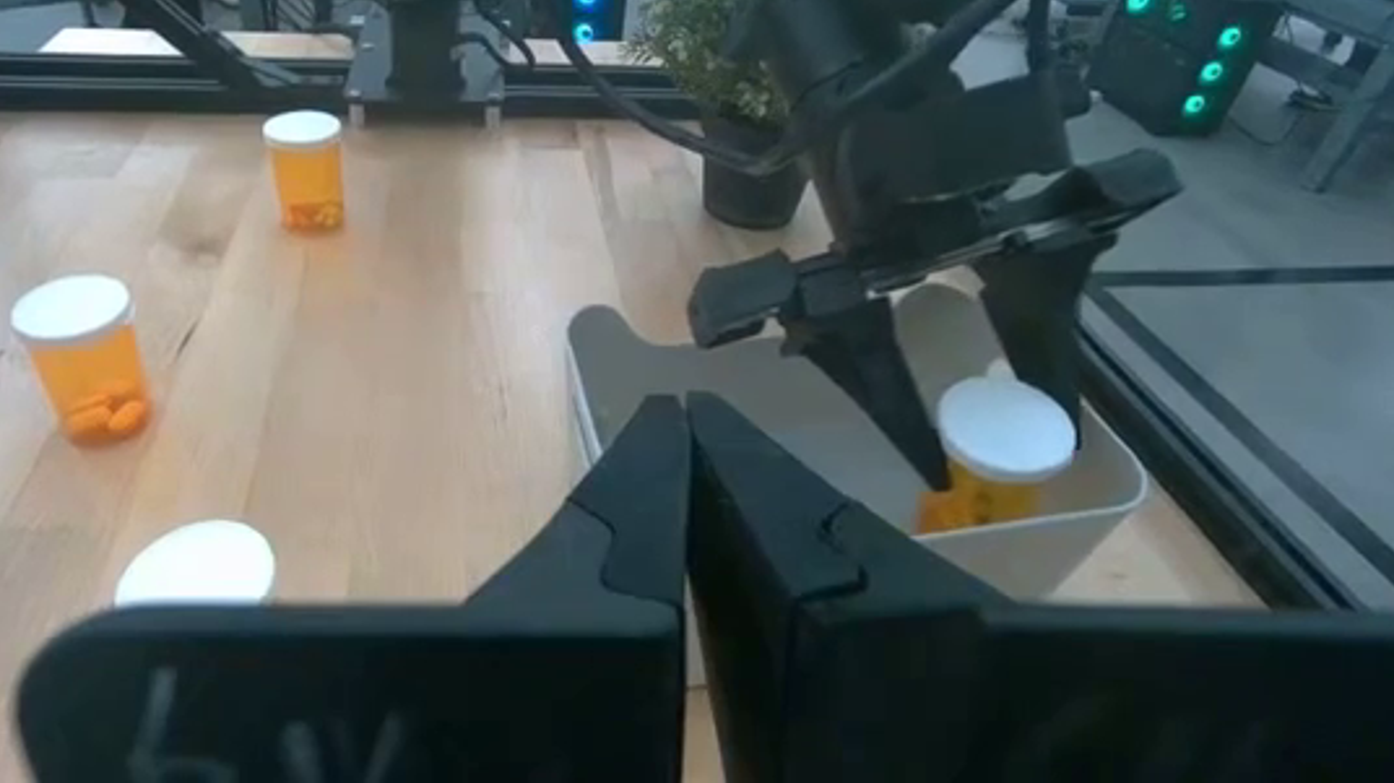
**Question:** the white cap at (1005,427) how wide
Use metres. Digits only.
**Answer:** 0.05

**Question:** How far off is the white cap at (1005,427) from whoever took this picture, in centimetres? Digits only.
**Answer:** 30

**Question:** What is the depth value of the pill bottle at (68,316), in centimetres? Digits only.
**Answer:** 35

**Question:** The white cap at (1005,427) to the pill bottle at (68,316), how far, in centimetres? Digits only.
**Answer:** 38

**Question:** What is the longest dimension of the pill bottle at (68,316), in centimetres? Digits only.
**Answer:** 8

